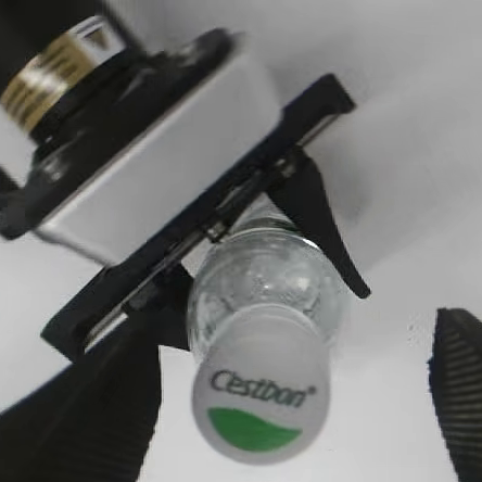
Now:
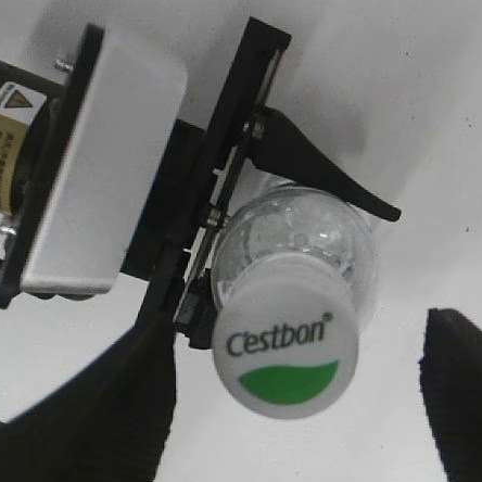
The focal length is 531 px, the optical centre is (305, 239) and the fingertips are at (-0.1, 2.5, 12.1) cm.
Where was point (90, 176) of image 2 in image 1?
[152, 165]
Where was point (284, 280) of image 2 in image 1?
[284, 343]
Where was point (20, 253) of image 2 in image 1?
[52, 197]
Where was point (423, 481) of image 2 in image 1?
out of view
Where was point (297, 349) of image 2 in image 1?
[273, 405]
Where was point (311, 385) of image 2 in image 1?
[271, 441]
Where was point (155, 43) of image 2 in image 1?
[265, 75]
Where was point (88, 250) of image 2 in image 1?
[116, 224]
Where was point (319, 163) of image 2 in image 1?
[326, 222]
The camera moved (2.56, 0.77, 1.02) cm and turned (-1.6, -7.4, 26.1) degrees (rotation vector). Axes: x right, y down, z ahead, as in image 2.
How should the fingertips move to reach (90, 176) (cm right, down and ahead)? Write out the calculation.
Match in image 1: (152, 165)
Lens distortion: small
Corrected for the turn = (152, 165) rotated by (1.6, 7.4, -26.1) degrees = (202, 211)
Shift in x = 202 - 90 = 112 px
Pixels from centre = 202 - 305 = -103 px
Depth = (focal length · move right - pixels from centre · move ahead) / shift = (531 · 2.56 - (-103) · 1.02) / 112 = (1359.36 - (-105.06)) / 112 = 1464.42 / 112 = 13.1 cm
Right of the camera = (x - centre x) · depth / focal length = (90 - 305) · 13.1 / 531 = -5.3 cm
Down from the camera = (y - centre y) · depth / focal length = (176 - 239) · 13.1 / 531 = -1.6 cm
Offset = (right, down, depth) - fingertips = (-5.3, -1.6, 13.1) - (-0.1, 2.5, 12.1) = (-5.2, -4.1, 1.0) cm
Would the fingertips close on that exact spot? no
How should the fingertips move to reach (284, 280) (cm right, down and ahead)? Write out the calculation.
Match in image 1: (284, 343)
Lens distortion: small
Corrected for the turn = (284, 343) rotated by (1.6, 7.4, -26.1) degrees = (395, 312)
Shift in x = 395 - 284 = 111 px
Pixels from centre = 395 - 305 = 90 px
Depth = (focal length · move right - pixels from centre · move ahead) / shift = (531 · 2.56 - 90 · 1.02) / 111 = (1359.36 - 91.8) / 111 = 1267.56 / 111 = 11.4 cm
Right of the camera = (x - centre x) · depth / focal length = (284 - 305) · 11.4 / 531 = -0.5 cm
Down from the camera = (y - centre y) · depth / focal length = (280 - 239) · 11.4 / 531 = 0.9 cm
Offset = (right, down, depth) - fingertips = (-0.5, 0.9, 11.4) - (-0.1, 2.5, 12.1) = (-0.4, -1.6, -0.7) cm
Would the fingertips close on that exact spot? no
